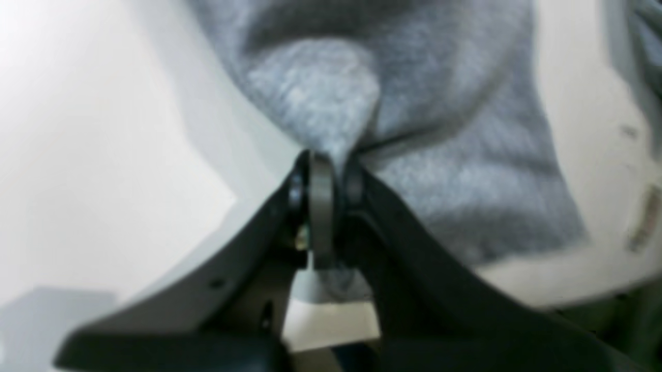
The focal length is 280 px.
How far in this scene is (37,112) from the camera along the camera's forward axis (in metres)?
0.096

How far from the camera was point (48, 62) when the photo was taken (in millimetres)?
94

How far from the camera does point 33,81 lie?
9.4 centimetres

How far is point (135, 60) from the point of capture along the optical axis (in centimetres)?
10.2

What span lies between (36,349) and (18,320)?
0.015 meters

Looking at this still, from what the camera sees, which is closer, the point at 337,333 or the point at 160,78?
the point at 160,78

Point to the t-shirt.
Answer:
(439, 155)

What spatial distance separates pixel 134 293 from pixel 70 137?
6.7 centimetres

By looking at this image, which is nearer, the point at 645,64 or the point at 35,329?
the point at 35,329

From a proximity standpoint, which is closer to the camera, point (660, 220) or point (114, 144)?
point (114, 144)

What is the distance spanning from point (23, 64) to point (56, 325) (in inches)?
3.88

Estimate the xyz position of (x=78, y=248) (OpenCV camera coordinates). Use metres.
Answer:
(-0.099, 0.024, 0.109)

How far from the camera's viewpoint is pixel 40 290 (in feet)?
0.350

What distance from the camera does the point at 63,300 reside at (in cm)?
11.1

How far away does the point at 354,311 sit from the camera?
0.162 m

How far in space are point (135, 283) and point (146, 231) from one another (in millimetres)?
24

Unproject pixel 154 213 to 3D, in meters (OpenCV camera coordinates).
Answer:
(-0.073, 0.011, 0.117)

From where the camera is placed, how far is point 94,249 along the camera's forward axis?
11.2 centimetres
